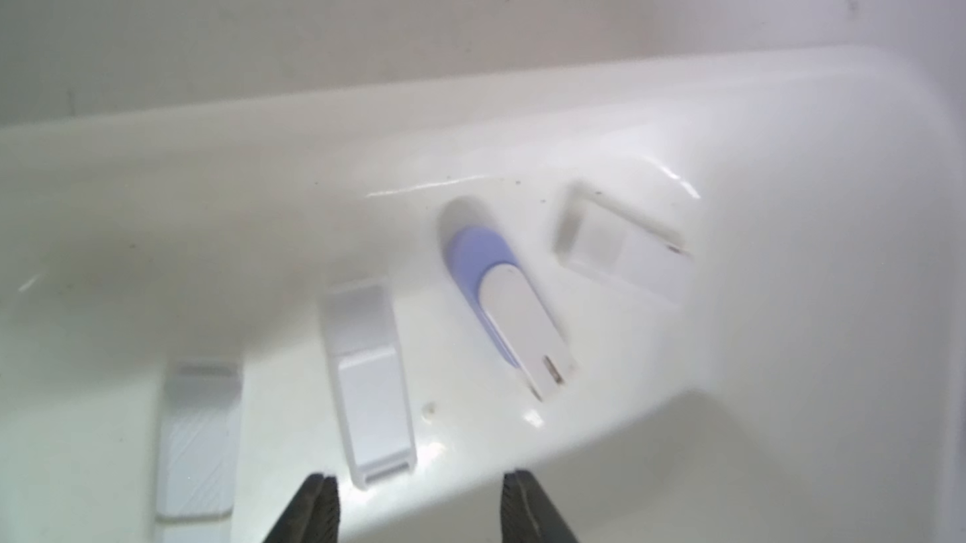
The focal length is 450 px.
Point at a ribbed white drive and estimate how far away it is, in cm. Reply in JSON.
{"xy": [202, 441], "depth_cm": 11.7}
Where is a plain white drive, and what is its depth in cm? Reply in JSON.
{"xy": [372, 379], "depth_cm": 12.8}
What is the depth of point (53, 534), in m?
0.110
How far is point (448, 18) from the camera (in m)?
0.123
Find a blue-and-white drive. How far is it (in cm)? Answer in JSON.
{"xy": [506, 304], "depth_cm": 13.4}
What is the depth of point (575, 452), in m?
0.154
